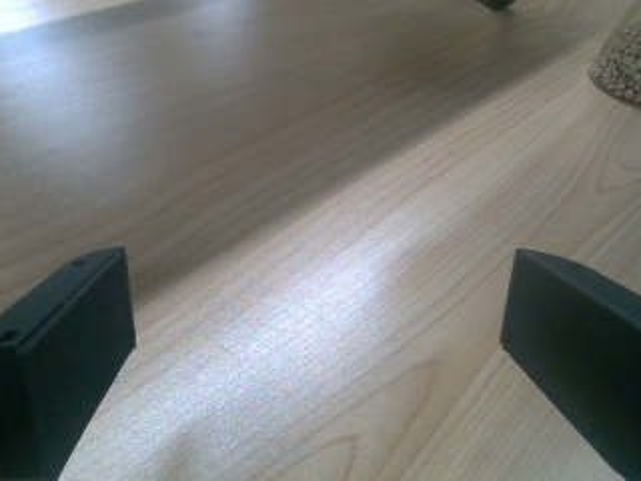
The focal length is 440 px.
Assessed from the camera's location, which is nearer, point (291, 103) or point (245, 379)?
point (245, 379)

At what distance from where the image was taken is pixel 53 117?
0.207 m

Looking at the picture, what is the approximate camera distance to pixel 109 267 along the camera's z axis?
8.3cm

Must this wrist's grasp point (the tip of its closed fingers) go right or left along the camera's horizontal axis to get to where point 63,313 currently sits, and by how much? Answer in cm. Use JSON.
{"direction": "left", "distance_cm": 4.0}

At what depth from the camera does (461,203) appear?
207 mm

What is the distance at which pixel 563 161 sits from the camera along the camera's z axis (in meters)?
0.238

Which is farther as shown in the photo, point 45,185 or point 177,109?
point 177,109

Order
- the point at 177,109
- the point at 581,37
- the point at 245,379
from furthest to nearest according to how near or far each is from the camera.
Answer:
the point at 581,37 → the point at 177,109 → the point at 245,379

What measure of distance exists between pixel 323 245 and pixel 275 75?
0.419 ft

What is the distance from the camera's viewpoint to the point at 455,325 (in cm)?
16.5

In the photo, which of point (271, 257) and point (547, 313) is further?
point (271, 257)

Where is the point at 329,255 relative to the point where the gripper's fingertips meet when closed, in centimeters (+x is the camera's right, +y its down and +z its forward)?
(0.4, -0.2, 6.3)

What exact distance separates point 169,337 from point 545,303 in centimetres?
11.6

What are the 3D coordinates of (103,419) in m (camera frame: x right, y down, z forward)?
(-0.066, 0.054, 0.125)

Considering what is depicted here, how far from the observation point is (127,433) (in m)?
0.124

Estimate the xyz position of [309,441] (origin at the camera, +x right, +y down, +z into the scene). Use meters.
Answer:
(-0.004, 0.061, 0.131)

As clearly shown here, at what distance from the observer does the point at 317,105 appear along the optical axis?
242mm

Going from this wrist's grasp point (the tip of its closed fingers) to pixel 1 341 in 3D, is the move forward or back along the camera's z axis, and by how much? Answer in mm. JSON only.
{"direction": "back", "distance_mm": 57}

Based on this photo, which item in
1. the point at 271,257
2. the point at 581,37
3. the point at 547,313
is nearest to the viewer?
the point at 547,313

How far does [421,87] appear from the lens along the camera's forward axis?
267 mm

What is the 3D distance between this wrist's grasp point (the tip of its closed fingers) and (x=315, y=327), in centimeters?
4.8

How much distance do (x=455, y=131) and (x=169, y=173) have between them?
0.153 metres

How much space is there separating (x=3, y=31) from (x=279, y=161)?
203 mm

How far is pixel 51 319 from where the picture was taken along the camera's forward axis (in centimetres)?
6.4

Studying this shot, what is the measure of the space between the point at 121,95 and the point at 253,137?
0.258 ft

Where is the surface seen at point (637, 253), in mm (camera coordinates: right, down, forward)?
(138, 6, 202)
